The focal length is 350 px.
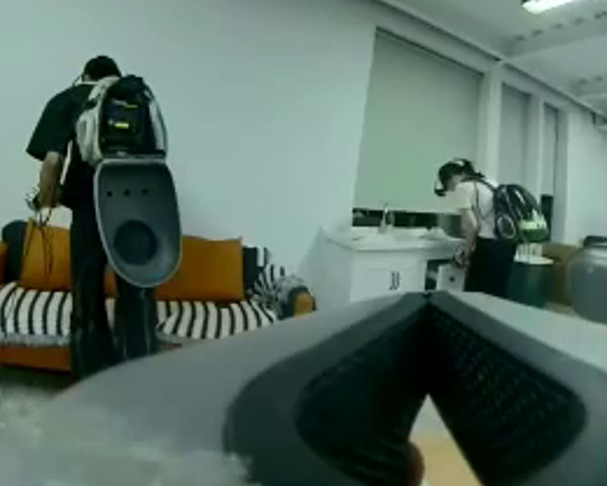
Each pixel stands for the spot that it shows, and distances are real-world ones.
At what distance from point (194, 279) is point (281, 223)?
0.68 m

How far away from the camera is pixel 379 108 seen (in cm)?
274.1

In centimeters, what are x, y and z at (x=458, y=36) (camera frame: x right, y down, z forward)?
(133.4, -180.4, 253.8)

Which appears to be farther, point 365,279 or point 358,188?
point 358,188

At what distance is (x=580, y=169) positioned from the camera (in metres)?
3.83

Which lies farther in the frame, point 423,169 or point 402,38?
point 423,169

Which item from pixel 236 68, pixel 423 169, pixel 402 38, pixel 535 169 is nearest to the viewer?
pixel 236 68

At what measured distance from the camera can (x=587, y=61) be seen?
2.65 metres

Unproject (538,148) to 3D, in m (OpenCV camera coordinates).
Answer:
(2.747, -0.976, 3.462)

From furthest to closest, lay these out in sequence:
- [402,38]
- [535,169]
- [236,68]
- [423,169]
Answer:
[535,169]
[423,169]
[402,38]
[236,68]

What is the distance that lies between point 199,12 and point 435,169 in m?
2.38

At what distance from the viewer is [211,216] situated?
230.8 centimetres

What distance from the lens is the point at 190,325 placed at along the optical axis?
1.79 metres

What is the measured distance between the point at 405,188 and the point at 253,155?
1384mm

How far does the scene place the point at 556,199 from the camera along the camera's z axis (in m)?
3.88

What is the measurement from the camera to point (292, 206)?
2.49m

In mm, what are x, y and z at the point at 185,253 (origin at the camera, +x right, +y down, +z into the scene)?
(-652, 74, 2092)

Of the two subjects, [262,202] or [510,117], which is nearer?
[262,202]

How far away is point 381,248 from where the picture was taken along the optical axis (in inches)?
88.67

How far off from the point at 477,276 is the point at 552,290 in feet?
5.58

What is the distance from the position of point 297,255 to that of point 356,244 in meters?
0.49

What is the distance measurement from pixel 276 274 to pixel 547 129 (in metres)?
3.85

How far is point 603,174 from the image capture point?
3957 mm
